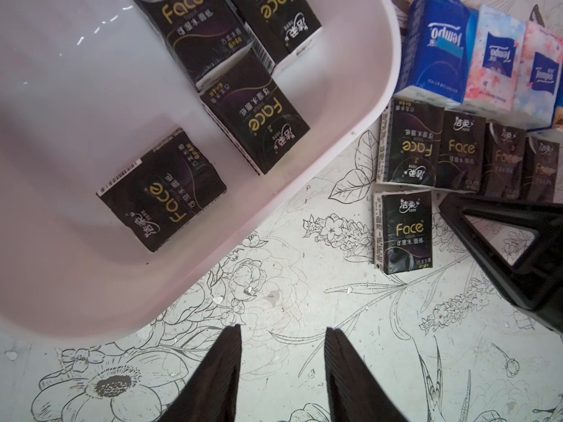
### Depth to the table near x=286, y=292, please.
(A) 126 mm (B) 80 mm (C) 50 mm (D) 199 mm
D

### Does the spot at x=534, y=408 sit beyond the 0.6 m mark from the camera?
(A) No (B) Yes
A

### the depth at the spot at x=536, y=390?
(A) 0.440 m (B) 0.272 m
B

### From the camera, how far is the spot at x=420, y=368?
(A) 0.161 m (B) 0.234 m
B

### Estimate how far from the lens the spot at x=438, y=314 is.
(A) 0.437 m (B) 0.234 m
B

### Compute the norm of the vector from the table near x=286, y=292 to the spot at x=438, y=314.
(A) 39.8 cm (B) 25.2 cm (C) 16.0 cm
C

